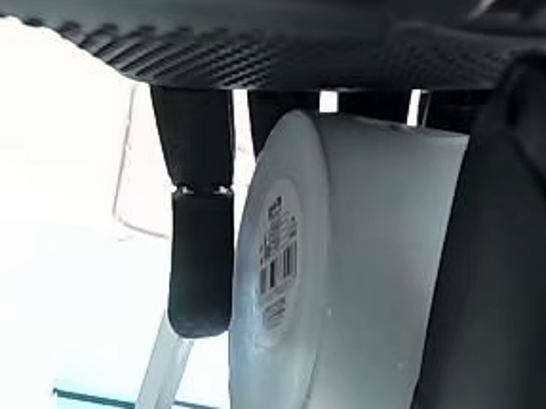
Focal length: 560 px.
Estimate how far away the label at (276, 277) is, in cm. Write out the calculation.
Actual span ≈ 3.0 cm
Endpoints: (274, 341), (281, 182)
Span in pixels = √((281 - 274)² + (341 - 182)²) = 159 px
Depth = focal length · actual span / span in pixels = 560 · 3.0 / 159 = 10.6 cm
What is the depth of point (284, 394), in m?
0.090
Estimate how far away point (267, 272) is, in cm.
10.7
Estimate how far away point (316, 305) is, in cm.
8.5
